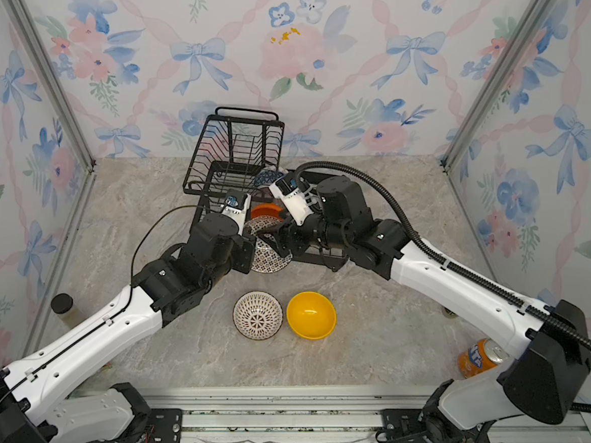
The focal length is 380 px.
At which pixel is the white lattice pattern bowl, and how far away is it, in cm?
(259, 312), 89.7 cm
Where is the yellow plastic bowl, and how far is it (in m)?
(311, 315), 0.867 m
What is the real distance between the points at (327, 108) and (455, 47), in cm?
35.8
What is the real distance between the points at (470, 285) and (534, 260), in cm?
58.2
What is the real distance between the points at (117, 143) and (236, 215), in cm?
71.8
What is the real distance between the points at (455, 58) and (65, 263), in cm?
117.7
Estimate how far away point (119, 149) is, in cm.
123.4
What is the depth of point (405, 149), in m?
1.240
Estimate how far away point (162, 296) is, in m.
0.508
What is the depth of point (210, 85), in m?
1.051
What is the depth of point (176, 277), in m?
0.534
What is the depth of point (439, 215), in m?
1.100
